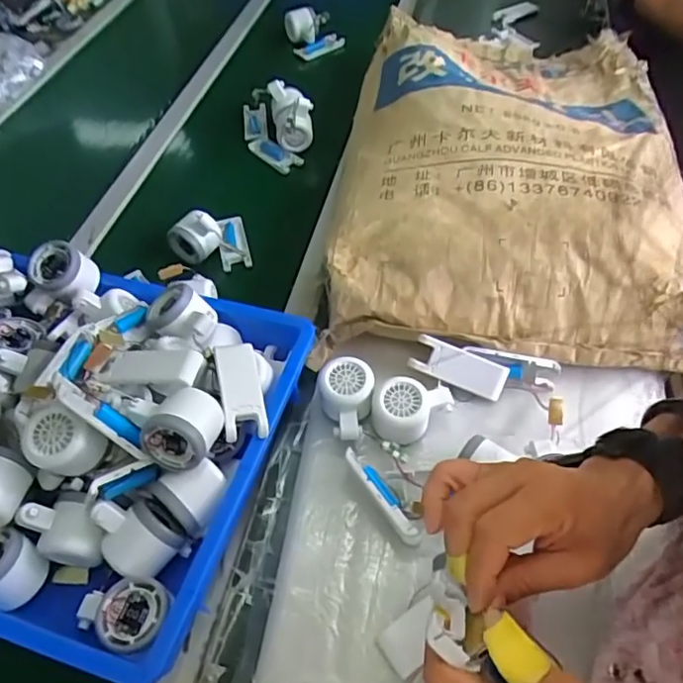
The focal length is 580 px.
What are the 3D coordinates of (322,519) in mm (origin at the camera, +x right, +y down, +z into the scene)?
(-18, 169, 546)

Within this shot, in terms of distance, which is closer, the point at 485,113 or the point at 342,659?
the point at 342,659

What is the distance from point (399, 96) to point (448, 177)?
22.5 cm

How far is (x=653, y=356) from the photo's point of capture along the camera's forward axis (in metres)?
0.616

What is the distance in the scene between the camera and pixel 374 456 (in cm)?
59.5

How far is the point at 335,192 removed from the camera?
2.658ft

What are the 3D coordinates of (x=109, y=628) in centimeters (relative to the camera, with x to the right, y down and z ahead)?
(-18.5, 22.8, 45.9)

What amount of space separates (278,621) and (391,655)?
101mm

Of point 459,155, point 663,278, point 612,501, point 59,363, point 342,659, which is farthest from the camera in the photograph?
point 459,155

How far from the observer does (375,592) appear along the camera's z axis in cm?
51.4

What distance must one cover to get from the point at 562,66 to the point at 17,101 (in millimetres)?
1011

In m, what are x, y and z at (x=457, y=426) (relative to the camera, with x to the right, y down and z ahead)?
(0.122, 0.088, 0.602)

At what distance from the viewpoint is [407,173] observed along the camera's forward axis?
70.2 cm

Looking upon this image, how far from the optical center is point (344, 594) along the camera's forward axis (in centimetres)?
51.3

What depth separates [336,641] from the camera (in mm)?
489

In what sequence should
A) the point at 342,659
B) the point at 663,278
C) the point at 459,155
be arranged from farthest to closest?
the point at 459,155 > the point at 663,278 > the point at 342,659

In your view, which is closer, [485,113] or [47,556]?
[47,556]

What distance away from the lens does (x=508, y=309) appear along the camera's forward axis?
61.7 cm

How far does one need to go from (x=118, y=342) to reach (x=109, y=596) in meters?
0.237

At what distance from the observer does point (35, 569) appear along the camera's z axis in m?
0.507

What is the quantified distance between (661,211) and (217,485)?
1.896 ft

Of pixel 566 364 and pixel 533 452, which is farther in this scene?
pixel 566 364

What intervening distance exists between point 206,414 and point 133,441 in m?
0.067
